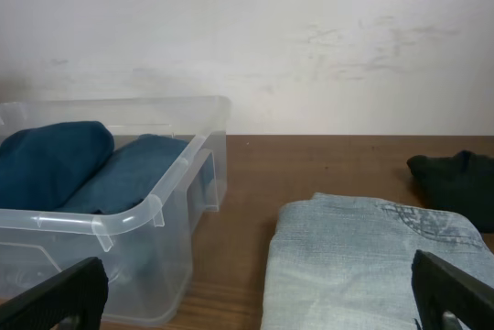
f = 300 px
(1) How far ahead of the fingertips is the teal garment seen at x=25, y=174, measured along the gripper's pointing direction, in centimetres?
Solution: approximately 23.4 centimetres
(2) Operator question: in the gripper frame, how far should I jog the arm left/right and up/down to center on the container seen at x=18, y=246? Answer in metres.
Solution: left 0.176 metres; down 0.080 metres
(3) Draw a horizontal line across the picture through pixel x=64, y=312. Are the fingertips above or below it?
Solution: above
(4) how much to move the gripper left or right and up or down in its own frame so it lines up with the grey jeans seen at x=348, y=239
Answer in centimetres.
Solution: right 9.2 centimetres; down 10.6 centimetres
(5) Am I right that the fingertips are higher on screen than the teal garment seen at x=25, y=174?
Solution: no
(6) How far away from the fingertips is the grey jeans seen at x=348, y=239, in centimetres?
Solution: approximately 20.4 centimetres
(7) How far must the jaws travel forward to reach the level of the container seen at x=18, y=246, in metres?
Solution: approximately 0.106 metres
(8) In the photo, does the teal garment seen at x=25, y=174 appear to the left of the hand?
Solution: yes
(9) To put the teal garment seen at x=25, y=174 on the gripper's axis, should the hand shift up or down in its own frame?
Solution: down
